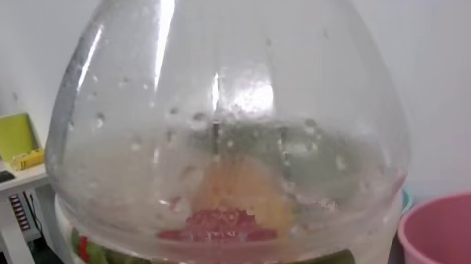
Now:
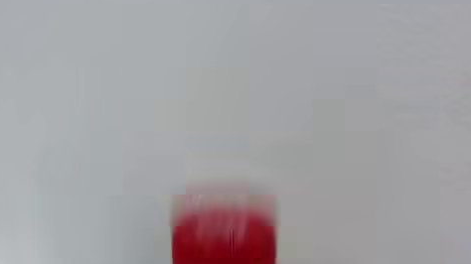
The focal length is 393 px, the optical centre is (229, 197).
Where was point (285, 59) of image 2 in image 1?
out of view
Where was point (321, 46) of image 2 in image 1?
out of view
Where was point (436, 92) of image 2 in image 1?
out of view
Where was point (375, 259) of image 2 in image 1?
out of view
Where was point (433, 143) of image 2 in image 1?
out of view
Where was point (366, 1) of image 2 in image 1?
out of view
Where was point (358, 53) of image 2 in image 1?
out of view
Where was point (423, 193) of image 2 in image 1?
out of view
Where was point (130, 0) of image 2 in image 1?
out of view
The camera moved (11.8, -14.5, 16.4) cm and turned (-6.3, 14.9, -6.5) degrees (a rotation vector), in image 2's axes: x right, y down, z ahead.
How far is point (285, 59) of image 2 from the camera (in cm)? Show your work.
In image 1: out of view, so can't triangulate
Depth by eye ≈ 17.3 cm
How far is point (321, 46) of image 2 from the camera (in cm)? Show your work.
In image 1: out of view, so can't triangulate
Depth by eye ≈ 16.1 cm
